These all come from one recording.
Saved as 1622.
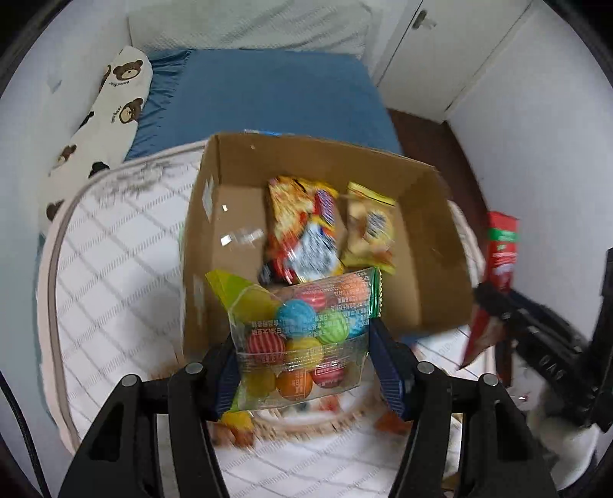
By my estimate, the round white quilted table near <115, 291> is 9.1in from the camera.
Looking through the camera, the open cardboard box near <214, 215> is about 11.9in away.
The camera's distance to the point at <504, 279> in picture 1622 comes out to 5.5in.
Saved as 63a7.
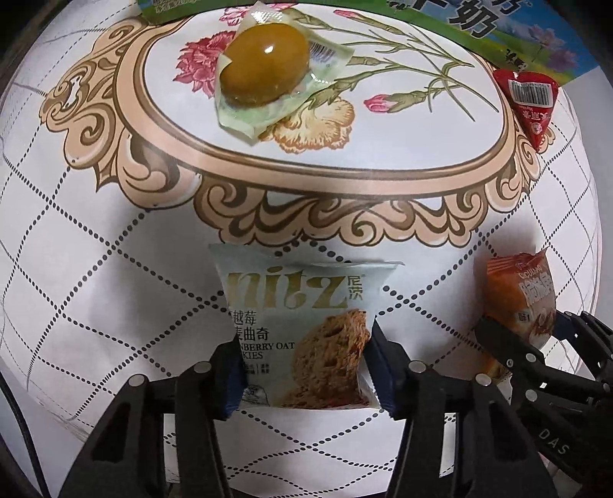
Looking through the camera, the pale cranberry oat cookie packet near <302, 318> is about 3.5in away.
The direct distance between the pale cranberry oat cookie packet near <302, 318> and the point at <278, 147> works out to 2.6in.
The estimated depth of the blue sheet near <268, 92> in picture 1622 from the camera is 33.3in.
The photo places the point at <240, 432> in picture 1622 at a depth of 9.9in.
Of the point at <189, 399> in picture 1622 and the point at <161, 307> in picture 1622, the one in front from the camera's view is the point at <189, 399> in picture 1622.
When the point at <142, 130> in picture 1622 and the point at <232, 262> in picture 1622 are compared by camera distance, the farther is the point at <142, 130> in picture 1622.
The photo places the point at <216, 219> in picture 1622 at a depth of 12.3in.
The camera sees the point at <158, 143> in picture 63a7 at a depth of 3.0in.
